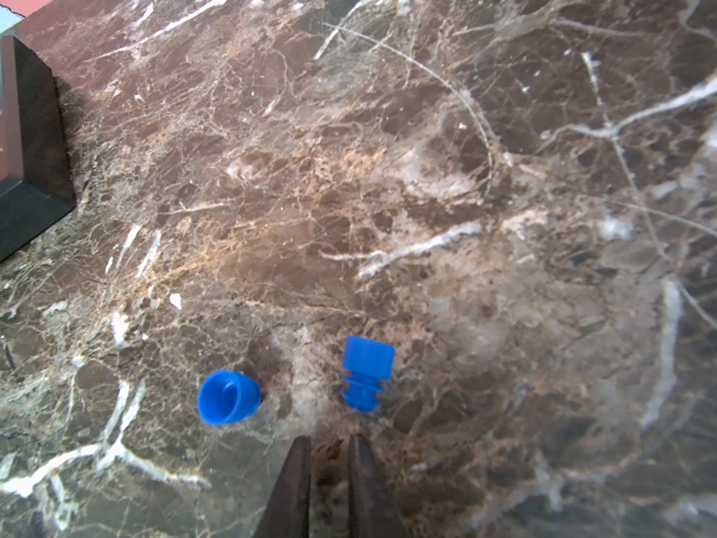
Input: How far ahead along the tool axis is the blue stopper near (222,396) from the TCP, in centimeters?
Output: Still 1.2 cm.
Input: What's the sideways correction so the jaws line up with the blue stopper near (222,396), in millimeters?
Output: It comes to 37 mm left.
